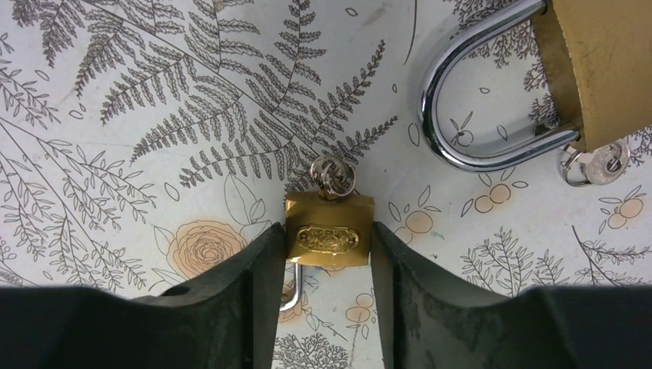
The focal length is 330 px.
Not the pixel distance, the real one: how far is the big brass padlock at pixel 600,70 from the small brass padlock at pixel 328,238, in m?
~0.11 m
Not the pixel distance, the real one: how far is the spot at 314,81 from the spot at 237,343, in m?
~0.09 m
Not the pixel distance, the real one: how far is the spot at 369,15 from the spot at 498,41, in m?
~0.05 m
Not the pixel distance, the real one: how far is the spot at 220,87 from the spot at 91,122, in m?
~0.06 m
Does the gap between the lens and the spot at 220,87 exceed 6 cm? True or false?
true
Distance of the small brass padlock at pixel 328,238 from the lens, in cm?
~14 cm
